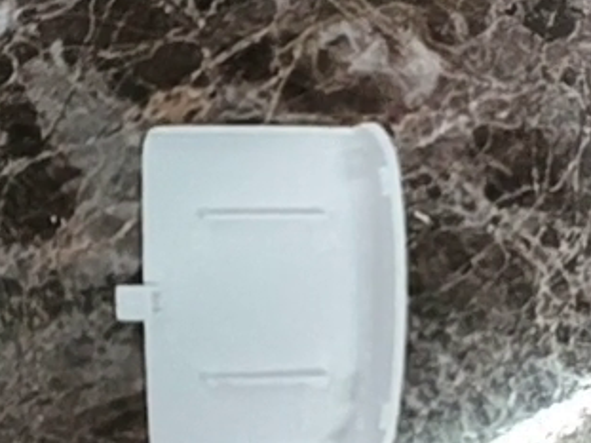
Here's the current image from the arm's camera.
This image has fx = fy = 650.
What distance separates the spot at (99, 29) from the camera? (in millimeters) 91 mm, roughly.
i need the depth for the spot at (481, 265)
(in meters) Somewhere near 0.099 m.
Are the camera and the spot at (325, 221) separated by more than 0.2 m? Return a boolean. false
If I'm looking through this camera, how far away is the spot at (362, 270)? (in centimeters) About 9.3 cm.
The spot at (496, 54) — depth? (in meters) It's about 0.100 m away.
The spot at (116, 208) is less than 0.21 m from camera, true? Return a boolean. true
